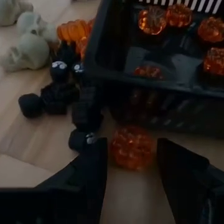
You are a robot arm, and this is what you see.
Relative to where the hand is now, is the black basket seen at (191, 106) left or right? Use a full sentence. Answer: Relative to the gripper, the black basket seen at (191, 106) is on the right.
